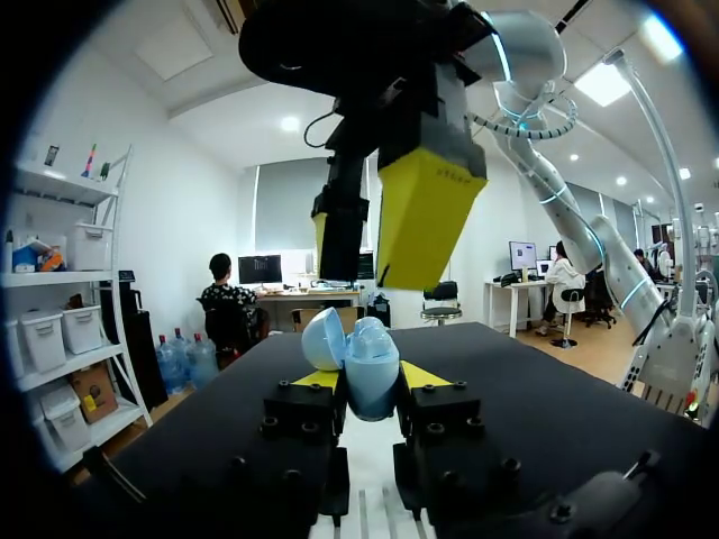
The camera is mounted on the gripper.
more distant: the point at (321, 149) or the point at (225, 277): point at (321, 149)
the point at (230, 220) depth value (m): 2.67
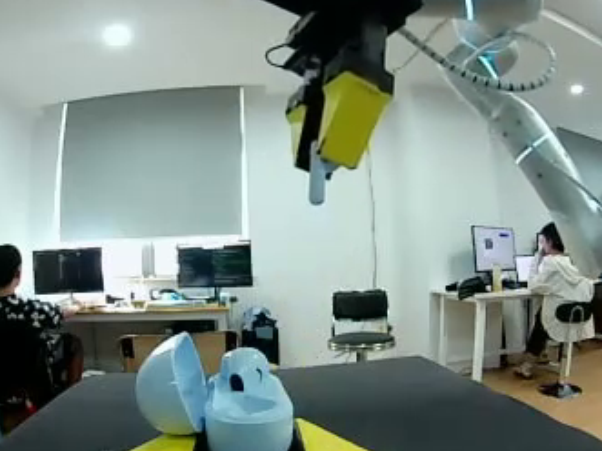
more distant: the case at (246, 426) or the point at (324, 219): point at (324, 219)
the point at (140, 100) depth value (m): 2.88
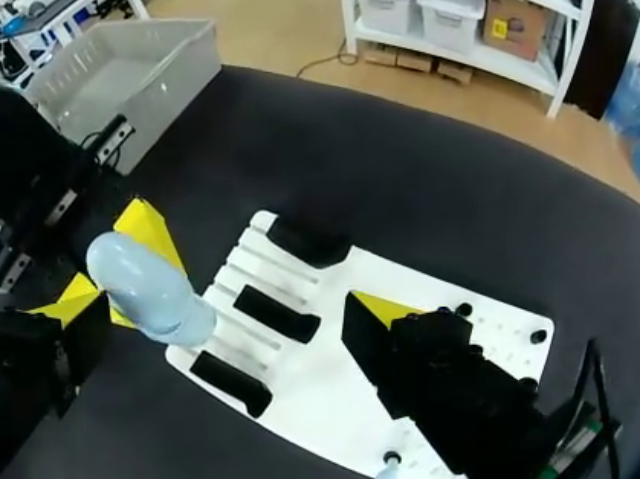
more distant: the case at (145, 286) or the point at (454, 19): point at (454, 19)
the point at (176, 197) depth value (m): 0.31
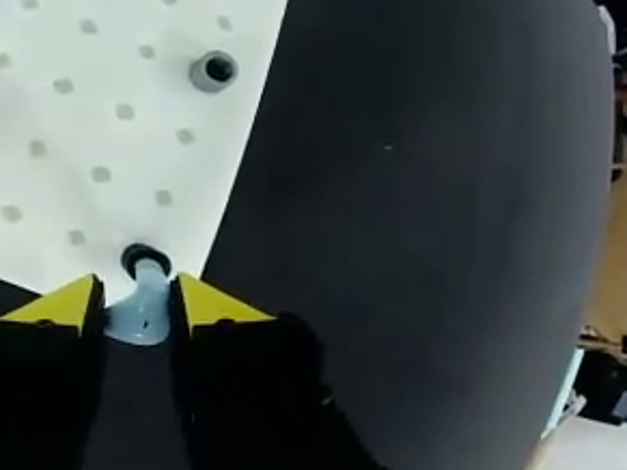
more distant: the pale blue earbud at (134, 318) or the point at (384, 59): point at (384, 59)
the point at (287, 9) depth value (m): 0.15
